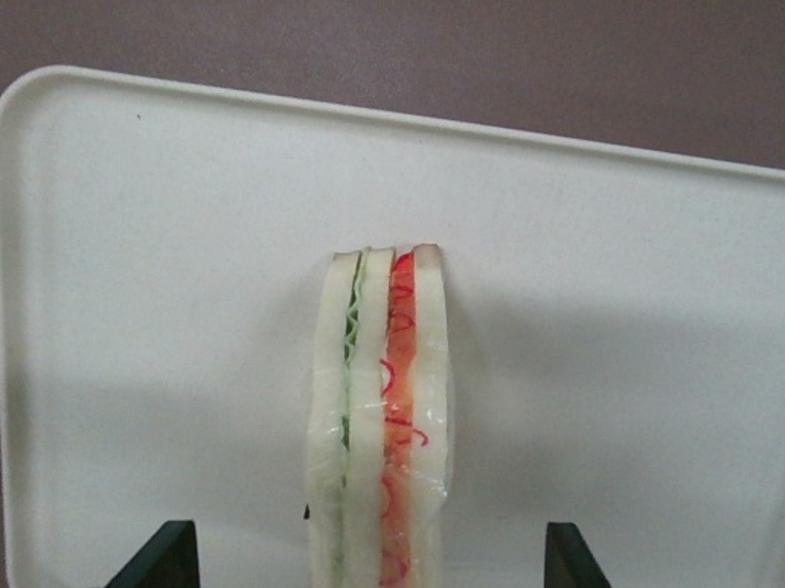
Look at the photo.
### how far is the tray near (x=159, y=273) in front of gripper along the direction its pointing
Something like 4.3 in.

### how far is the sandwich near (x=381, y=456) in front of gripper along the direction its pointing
Something like 1.1 in.

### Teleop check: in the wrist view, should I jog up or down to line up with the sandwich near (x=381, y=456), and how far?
I'd say 0.5 in up.

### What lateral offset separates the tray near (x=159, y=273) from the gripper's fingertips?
Looks like 4.0 in to the left.

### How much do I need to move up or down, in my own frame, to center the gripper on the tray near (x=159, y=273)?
Estimate: 2.6 in up.

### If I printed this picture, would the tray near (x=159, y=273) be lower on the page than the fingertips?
No.

